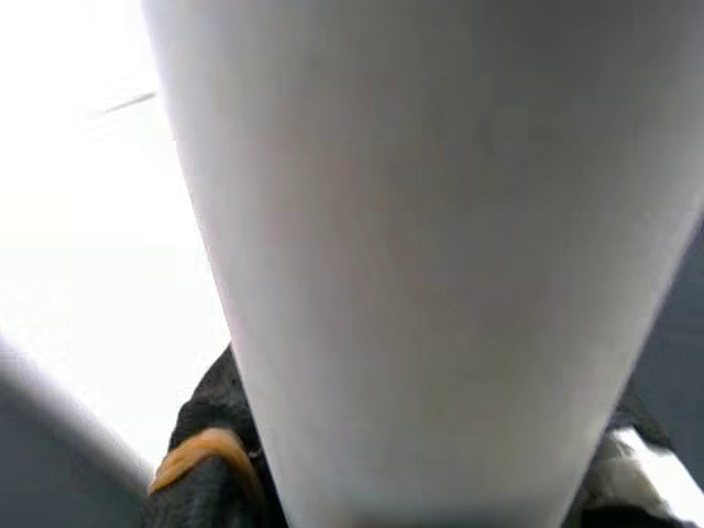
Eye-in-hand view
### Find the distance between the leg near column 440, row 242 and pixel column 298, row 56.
Approximately 2.0 cm.

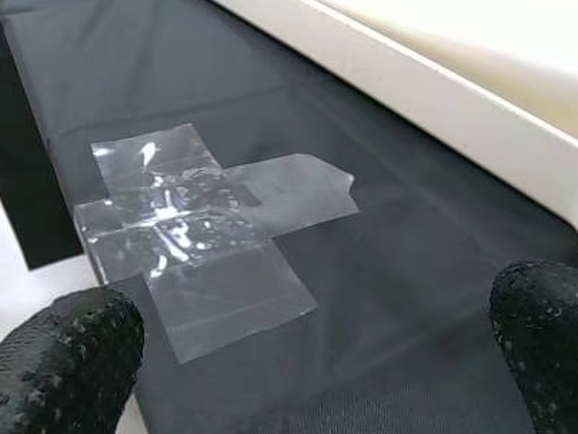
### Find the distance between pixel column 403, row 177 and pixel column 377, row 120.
Approximately 5.6 cm.

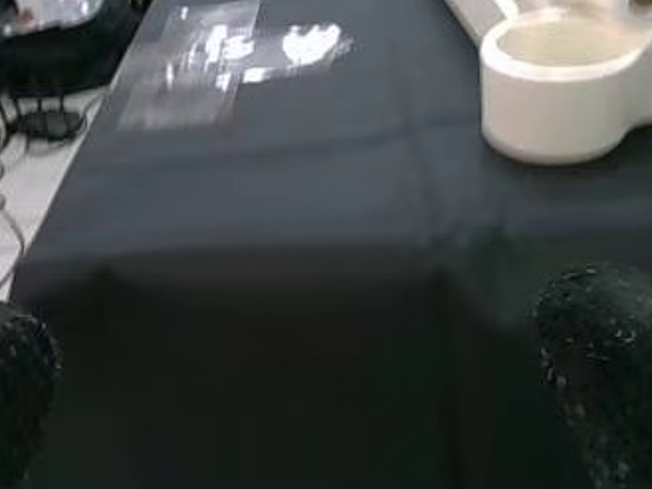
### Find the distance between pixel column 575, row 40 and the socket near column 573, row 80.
Approximately 3.9 cm.

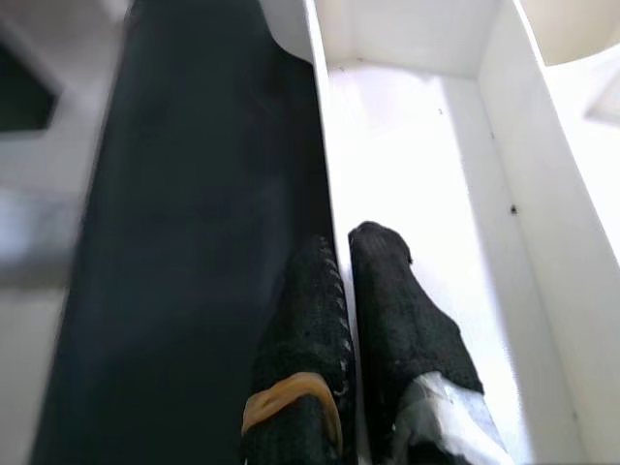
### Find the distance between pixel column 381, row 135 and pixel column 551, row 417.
Approximately 12.9 cm.

